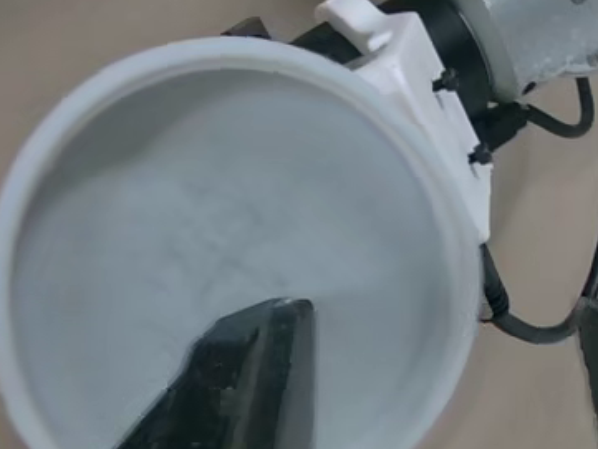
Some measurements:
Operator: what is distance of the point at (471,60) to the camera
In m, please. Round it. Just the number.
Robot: 0.20
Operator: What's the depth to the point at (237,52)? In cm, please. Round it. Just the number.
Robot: 9
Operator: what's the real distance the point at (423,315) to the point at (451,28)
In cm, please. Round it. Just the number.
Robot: 12
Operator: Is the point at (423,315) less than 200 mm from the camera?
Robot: Yes.
